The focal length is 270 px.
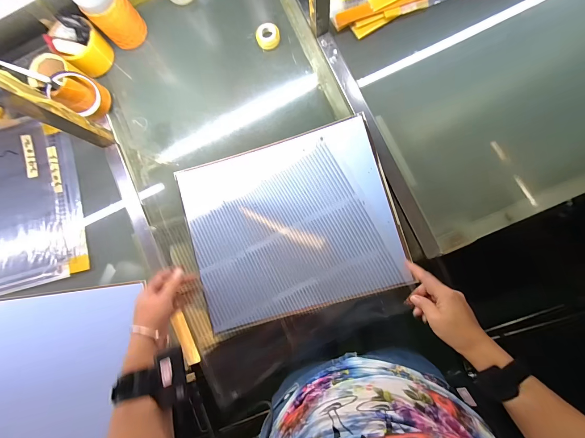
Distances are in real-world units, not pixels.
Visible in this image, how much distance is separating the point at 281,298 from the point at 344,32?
55.3cm

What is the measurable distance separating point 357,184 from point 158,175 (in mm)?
416

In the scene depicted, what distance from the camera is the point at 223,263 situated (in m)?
0.526

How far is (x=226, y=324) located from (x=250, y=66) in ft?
1.728

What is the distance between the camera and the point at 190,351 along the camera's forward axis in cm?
52.4

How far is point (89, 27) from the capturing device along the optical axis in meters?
0.547

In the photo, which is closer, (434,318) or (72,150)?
(434,318)

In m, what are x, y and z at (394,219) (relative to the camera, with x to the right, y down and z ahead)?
(0.188, 0.000, 0.500)

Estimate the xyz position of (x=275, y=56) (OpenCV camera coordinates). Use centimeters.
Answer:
(-3.5, -34.1, 56.5)

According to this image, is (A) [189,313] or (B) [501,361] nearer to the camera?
(B) [501,361]

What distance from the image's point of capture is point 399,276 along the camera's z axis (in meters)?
0.480

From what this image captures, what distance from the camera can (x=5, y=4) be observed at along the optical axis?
0.389m

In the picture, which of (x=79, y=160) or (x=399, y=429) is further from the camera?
(x=79, y=160)

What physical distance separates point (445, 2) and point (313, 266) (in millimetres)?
582

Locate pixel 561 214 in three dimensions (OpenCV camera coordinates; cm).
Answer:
(49.8, -0.9, 49.8)

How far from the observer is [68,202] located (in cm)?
58.3

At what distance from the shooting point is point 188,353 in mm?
521

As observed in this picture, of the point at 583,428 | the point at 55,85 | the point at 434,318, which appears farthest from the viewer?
the point at 55,85

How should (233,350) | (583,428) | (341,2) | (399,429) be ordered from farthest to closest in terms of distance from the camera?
(233,350)
(341,2)
(583,428)
(399,429)

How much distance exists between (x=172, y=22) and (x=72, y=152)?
0.366 metres

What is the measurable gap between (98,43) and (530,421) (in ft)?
3.143

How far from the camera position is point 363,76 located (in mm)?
801

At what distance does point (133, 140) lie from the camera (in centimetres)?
58.7
